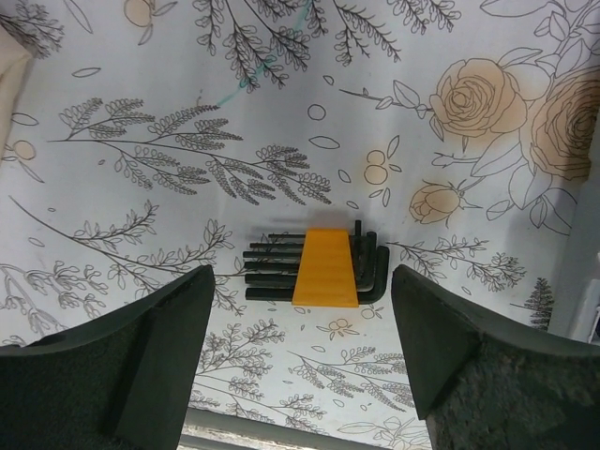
### Could you tell me how far apart the point at x=476, y=340 and the point at x=187, y=322 really are? Round it.
about 8 centimeters

### Estimate the true distance between the point at x=484, y=362 and the point at x=44, y=347. Round it.
about 8 centimeters

### What's the distance between the point at x=546, y=342 and the point at x=300, y=258? Round it.
about 10 centimeters

### From this vantage point, how far off is the point at x=476, y=340? Round it.
about 8 centimeters

### The point at x=187, y=322 — depth? Round it.
about 12 centimeters

### Check whether the distance from the camera to the point at x=515, y=108 exceeds 30 centimeters. True or false?
false

### the depth at the point at x=546, y=342? Round it.
about 7 centimeters

